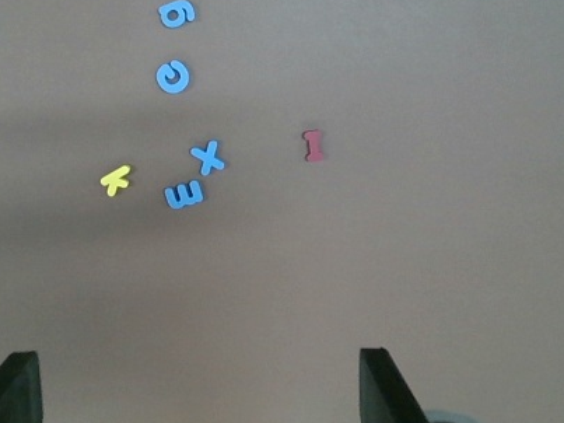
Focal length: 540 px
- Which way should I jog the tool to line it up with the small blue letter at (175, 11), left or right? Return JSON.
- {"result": "left"}
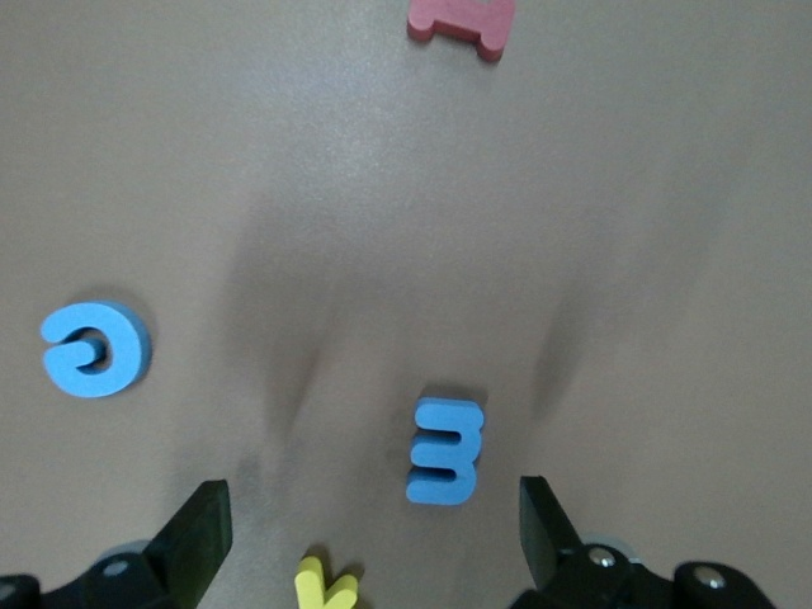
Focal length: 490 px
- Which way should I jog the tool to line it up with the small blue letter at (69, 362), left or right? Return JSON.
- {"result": "left"}
